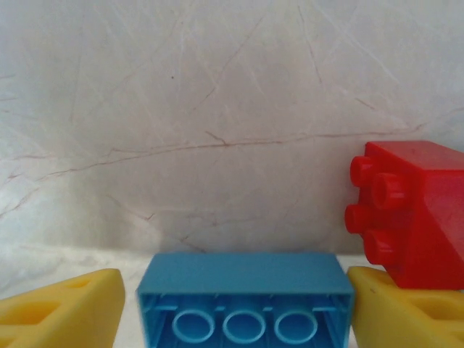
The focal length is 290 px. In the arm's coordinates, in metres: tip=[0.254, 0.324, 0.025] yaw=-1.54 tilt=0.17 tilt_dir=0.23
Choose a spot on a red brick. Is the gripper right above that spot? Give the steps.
Red brick: at (417, 218)
Going straight down, the gripper lands at: (233, 282)
Gap right in the picture ≈ 0.043 m
Gap up in the picture ≈ 0.031 m
Picture right, in the arm's axes = (cos(yaw), sin(yaw)) = (cos(-1.54), sin(-1.54)) = (0.031, -1.000)
Picture up, in the arm's axes = (-sin(yaw), cos(yaw)) = (1.000, 0.031)
Move = gap right × picture right + gap up × picture up = 0.043 × (0.031, -1.000) + 0.031 × (1.000, 0.031) = (0.032, -0.042) m
New position = tip + move = (0.254, 0.324) + (0.032, -0.042) = (0.286, 0.282) m
Distance to move = √(0.032² + (-0.042)²) = 0.053 m
Lined up (within 0.02 m)? 0.053 ≥ 0.02, so no
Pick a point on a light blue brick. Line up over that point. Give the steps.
Light blue brick: at (243, 291)
Going straight down, the gripper lands at: (233, 282)
Gap right in the picture ≈ 0.003 m
Gap up in the picture ≈ 0.006 m, ignoring height (the point only appears below the landing spot because of the viewpoint)
Picture right, in the arm's axes = (cos(yaw), sin(yaw)) = (cos(-1.54), sin(-1.54)) = (0.031, -1.000)
Picture up, in the arm's axes = (-sin(yaw), cos(yaw)) = (1.000, 0.031)
Move = gap right × picture right + gap up × picture up = 0.003 × (0.031, -1.000) + 0.006 × (1.000, 0.031) = (0.006, -0.003) m
New position = tip + move = (0.254, 0.324) + (0.006, -0.003) = (0.260, 0.321) m
Distance to move = √(0.006² + (-0.003)²) = 0.007 m
Lined up already (within 0.02 m)? 0.007 < 0.02, so yes
